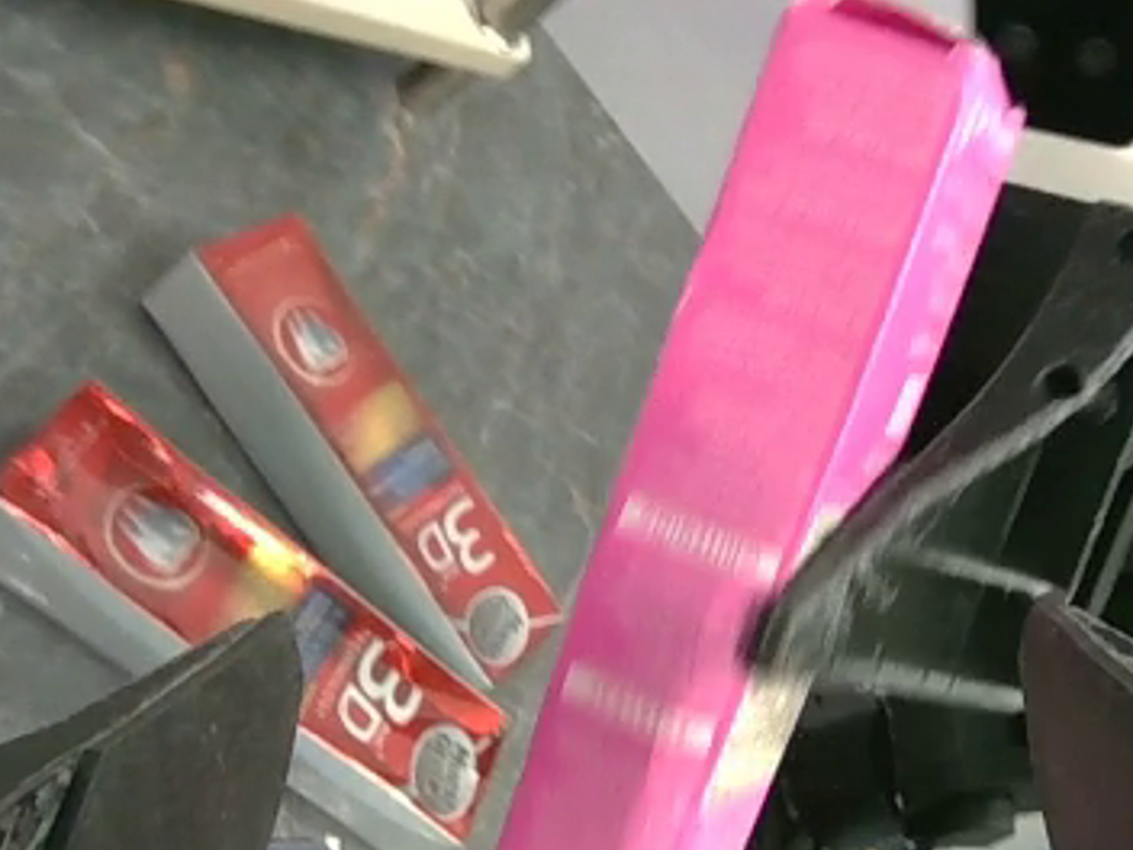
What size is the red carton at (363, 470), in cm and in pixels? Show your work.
Actual span ~ 19.1 cm
Edges: (213, 245), (499, 673)
Span in the image = sqrt((499 - 213)**2 + (673 - 245)**2) = 515 px
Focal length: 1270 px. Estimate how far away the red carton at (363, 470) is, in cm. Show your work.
Depth = focal length * actual span / span in the image = 1270 * 19.1 / 515 = 47.1 cm
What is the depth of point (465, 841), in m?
0.49
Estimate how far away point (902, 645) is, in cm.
23.0
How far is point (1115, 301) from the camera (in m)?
0.24
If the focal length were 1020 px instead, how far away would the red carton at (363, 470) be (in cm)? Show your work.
Depth = focal length * actual span / span in the image = 1020 * 19.1 / 515 = 37.8 cm
